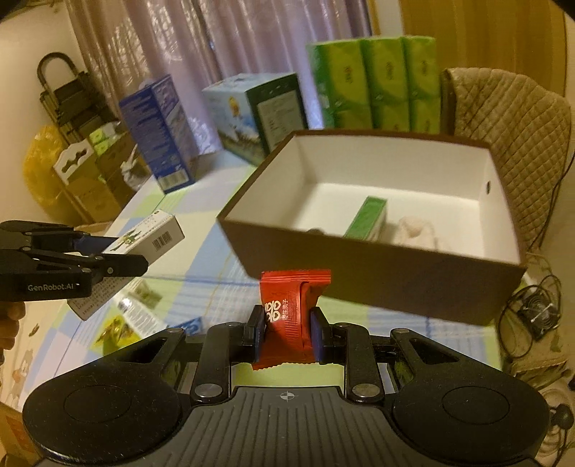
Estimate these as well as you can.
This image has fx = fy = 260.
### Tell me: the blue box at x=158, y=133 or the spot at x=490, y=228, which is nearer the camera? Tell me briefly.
Closer: the spot at x=490, y=228

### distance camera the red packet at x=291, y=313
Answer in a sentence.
It's roughly 13.4 cm from the lens.

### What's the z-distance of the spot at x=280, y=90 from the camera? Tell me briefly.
47.5 cm, roughly.

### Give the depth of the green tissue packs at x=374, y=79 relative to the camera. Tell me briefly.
39.8 cm or so.

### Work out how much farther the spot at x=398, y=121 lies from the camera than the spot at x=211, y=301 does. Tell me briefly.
Around 7.7 cm, I think.

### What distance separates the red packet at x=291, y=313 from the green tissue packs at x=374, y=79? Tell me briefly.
Roughly 45.6 cm in a straight line.

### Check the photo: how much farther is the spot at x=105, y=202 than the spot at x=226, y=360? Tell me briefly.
Looks like 108.1 cm.

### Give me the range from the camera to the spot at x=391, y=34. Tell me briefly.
Somewhere near 54.5 cm.

